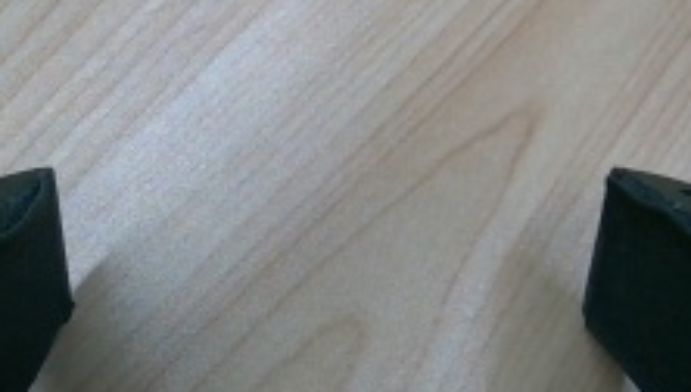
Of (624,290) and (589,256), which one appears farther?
(589,256)

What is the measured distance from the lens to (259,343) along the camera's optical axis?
0.327 feet

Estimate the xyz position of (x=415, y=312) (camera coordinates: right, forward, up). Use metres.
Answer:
(0.010, 0.104, -0.018)

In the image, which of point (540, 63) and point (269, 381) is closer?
point (269, 381)

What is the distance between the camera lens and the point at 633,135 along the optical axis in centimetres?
12.3

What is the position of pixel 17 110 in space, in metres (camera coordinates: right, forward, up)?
(-0.057, 0.113, 0.015)

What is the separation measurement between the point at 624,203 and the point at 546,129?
39 millimetres

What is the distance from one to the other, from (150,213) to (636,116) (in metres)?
0.086

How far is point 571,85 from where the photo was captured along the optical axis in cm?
12.6

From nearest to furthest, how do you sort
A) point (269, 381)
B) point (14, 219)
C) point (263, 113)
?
1. point (14, 219)
2. point (269, 381)
3. point (263, 113)

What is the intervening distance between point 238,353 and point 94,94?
53mm

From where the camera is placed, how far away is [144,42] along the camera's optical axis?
122mm

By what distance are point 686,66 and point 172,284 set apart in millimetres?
100

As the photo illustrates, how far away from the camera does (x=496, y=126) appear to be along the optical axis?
121mm

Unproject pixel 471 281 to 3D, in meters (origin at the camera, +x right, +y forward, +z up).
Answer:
(0.019, 0.108, -0.014)

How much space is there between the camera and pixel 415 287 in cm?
10.6

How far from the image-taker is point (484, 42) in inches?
5.07

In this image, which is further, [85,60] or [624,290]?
[85,60]

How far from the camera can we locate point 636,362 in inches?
3.41

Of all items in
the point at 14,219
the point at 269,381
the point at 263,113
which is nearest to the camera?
the point at 14,219

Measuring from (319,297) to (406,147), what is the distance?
31 mm

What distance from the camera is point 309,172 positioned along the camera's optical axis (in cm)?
11.3
